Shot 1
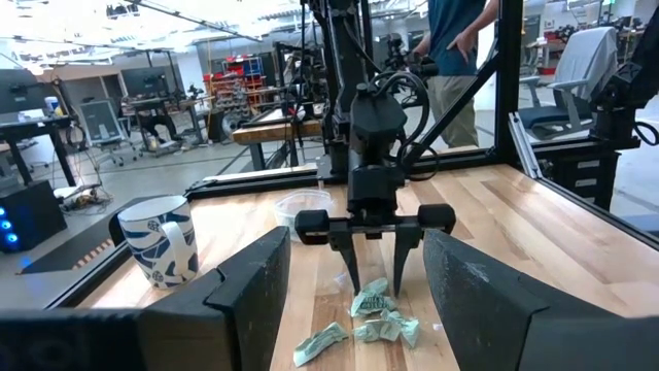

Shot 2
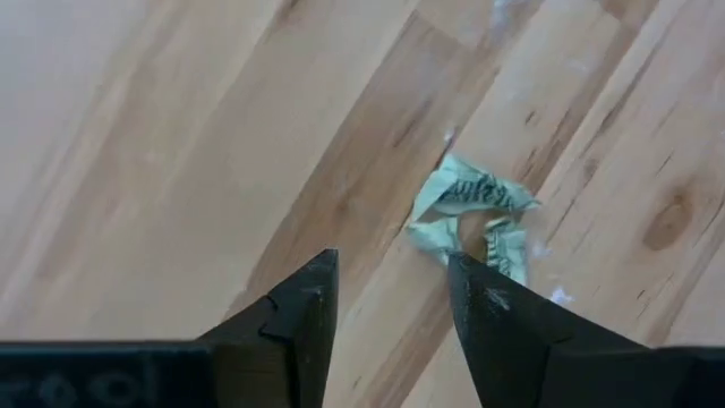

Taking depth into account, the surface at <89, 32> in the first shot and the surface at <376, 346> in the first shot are 545 centimeters apart.
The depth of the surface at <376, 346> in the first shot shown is 31 centimeters.
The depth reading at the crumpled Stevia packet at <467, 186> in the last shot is 14 centimeters.
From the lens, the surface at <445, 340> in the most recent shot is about 16 centimeters away.
